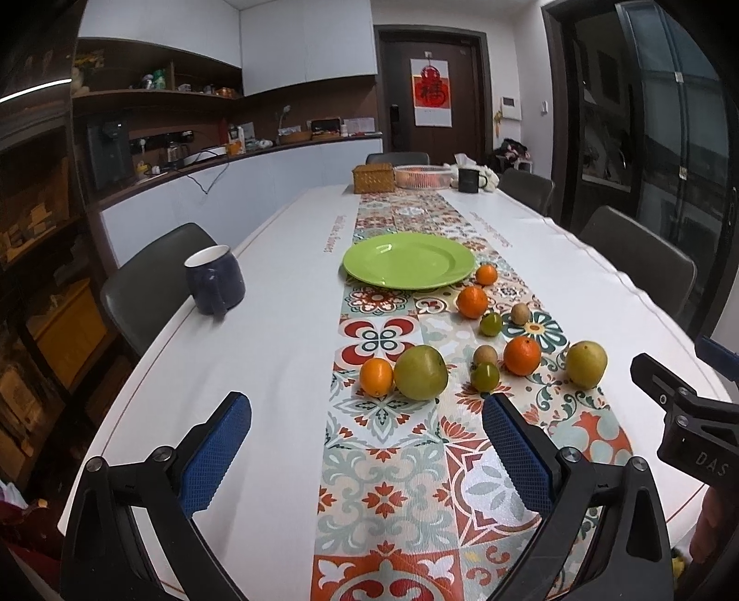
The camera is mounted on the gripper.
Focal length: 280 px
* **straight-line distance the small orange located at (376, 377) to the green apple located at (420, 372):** 4.0 cm
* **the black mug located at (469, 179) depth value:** 94.8 cm
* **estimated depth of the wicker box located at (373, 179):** 99.2 cm
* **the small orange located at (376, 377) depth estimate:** 24.5 cm
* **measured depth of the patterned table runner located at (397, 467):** 19.8 cm
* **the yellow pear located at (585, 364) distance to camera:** 21.3 cm
